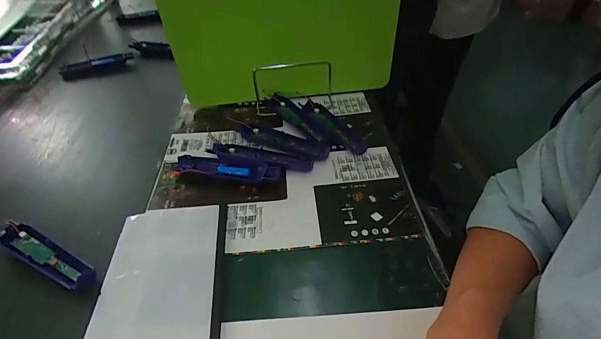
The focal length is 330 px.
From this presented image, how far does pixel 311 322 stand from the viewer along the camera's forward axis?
354 mm

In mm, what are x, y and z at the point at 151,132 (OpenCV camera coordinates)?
(-453, -111, 1014)

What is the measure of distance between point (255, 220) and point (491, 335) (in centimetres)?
29.2

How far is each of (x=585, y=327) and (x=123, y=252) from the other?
1.560ft

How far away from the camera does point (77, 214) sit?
3.037ft

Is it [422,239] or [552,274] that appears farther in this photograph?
[422,239]

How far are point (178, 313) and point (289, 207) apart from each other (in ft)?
0.613

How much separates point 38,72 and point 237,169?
2.292ft

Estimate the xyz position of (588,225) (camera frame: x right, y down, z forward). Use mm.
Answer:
(218, 42, 251)

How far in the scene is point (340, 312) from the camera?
0.358 m

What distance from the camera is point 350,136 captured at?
1.863 feet

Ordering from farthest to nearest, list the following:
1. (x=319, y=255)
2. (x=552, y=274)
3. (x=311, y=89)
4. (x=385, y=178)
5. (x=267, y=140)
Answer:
(x=311, y=89) > (x=267, y=140) > (x=385, y=178) > (x=319, y=255) > (x=552, y=274)

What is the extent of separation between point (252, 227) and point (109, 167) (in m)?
0.727

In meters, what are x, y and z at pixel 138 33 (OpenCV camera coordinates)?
(-0.570, -0.476, 1.169)

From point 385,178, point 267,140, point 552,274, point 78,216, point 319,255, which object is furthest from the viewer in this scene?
point 78,216

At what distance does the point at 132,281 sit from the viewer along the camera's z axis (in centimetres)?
38.6

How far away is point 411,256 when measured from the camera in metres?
0.403

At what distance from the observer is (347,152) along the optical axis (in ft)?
1.776

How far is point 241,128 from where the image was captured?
0.580m

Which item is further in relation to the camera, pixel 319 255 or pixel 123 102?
pixel 123 102

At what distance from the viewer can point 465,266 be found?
13.36 inches

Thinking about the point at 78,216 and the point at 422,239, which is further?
the point at 78,216

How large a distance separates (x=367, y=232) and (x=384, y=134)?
0.207m
